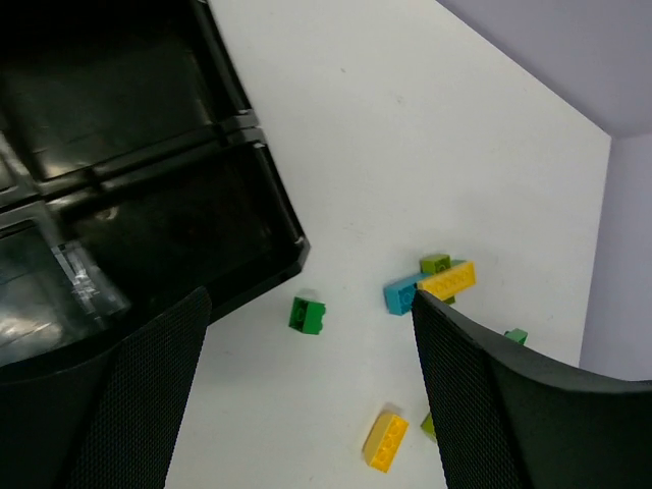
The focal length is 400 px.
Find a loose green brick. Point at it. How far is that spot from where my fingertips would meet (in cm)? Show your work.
Where the fingertips would meet: at (308, 294), depth ≈ 14.9 cm
Loose green brick: at (307, 315), depth ≈ 38.2 cm
Ahead = object depth − fingertip depth = 38.2 − 14.9 = 23.3 cm
Right of the fingertips ≈ -1.1 cm
Down from the fingertips ≈ 4.7 cm
Straight-line distance = √(ahead² + right² + down²) = √(23.3² + (-1.1)² + 4.7²) = 23.8 cm
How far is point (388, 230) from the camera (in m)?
0.47
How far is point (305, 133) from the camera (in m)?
0.41
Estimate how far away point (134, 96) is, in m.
0.32
